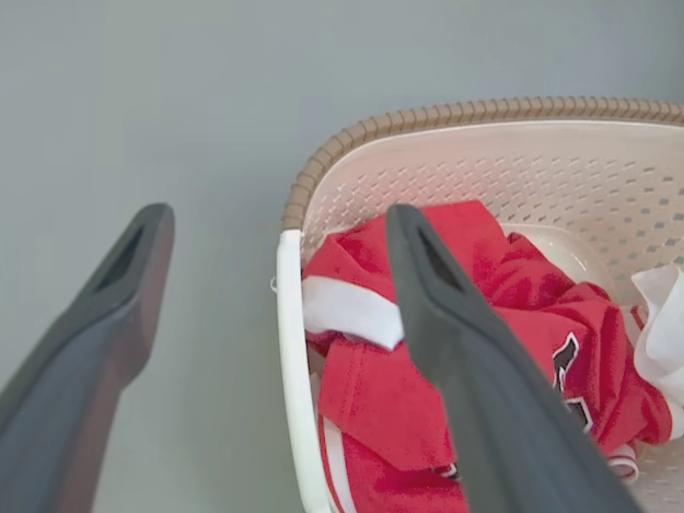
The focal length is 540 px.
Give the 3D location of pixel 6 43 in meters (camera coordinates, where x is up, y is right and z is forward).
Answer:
(0.154, -0.243, 0.339)

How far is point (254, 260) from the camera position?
1.149 ft

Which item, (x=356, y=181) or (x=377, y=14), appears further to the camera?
(x=377, y=14)

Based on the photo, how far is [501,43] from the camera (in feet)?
1.444

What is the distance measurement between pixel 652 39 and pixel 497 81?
6.45 inches

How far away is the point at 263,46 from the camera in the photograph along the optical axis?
391 millimetres

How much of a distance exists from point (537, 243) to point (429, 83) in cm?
14.2

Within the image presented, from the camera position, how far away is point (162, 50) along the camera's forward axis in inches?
14.57

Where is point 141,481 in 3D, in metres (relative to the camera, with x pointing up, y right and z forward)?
(-0.127, -0.113, 0.302)

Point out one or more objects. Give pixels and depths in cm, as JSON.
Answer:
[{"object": "laundry basket", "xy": [546, 114], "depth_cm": 29.6}, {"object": "red jersey", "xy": [372, 407], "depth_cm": 24.8}]

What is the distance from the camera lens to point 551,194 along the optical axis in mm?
358

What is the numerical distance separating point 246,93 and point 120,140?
9.8cm

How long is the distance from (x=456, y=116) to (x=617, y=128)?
98mm

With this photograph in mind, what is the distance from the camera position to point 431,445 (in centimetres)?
24.7

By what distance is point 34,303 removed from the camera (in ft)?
1.011

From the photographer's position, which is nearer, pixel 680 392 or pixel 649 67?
pixel 680 392

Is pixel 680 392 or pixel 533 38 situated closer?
pixel 680 392

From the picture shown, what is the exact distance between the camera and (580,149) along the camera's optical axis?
0.324m
